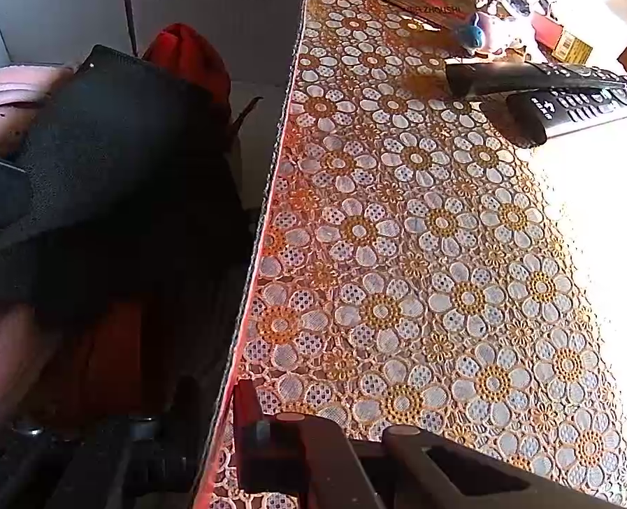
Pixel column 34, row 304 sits 15.0 centimeters from the camera.
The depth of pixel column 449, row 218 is 28.7 centimeters.
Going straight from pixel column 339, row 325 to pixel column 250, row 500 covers 9.0 centimeters.
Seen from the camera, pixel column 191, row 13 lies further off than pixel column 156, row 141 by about 9.1 centimeters.
